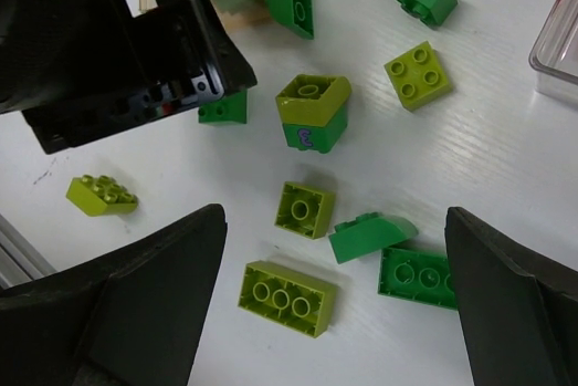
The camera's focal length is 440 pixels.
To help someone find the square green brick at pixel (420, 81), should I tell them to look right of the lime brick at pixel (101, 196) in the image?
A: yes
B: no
A

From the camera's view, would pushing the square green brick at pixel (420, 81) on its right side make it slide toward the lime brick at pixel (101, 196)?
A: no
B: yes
B

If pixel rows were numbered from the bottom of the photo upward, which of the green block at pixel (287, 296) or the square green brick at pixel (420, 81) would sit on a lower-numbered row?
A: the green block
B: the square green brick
A

